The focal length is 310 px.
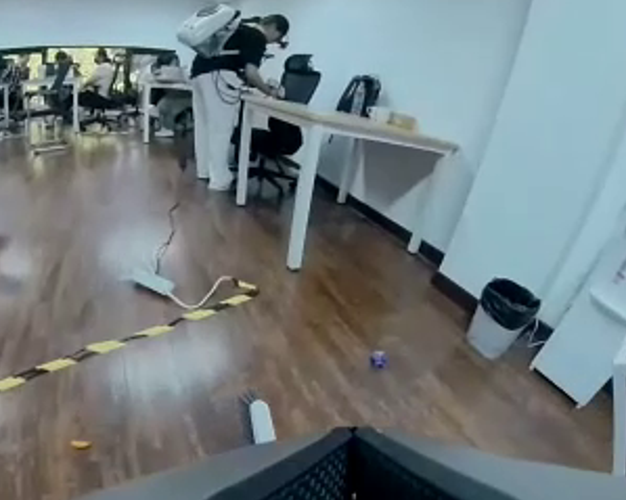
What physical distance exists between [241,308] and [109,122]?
190.06 inches

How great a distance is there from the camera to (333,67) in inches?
107.17

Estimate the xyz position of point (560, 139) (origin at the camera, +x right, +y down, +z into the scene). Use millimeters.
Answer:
(1009, -486, 1062)

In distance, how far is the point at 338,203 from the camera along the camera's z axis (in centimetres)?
270.8

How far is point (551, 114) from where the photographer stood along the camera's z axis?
1.076 meters

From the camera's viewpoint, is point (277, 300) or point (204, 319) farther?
point (277, 300)

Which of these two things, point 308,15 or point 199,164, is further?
point 308,15

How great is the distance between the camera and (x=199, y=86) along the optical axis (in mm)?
2216

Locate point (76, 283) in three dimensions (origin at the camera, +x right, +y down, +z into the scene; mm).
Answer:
(-1028, 127, 1215)

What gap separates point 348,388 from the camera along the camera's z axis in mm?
991

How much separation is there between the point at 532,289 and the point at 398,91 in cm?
165.2

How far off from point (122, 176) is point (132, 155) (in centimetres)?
76.1

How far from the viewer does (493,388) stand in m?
1.057

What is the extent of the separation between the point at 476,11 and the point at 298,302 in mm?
1944

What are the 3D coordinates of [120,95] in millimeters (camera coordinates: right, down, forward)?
(-3144, -2539, 4576)

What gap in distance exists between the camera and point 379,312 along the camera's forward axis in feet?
4.616

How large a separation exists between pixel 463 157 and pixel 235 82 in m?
1.641

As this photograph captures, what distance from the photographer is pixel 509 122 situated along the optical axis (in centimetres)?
124.7

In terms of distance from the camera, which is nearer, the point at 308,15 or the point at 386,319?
the point at 386,319

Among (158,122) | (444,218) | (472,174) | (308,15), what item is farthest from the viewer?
(158,122)

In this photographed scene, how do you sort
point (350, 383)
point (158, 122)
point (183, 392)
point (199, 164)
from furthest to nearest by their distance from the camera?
point (158, 122)
point (199, 164)
point (350, 383)
point (183, 392)

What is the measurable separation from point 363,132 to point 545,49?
90.8cm

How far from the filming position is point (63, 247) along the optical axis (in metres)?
1.429
